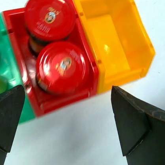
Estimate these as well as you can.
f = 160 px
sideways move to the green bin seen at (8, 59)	Left: 0.092 metres
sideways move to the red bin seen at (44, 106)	Left: 0.043 metres
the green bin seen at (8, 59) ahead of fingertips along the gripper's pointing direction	0.081 metres
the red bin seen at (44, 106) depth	0.265 metres
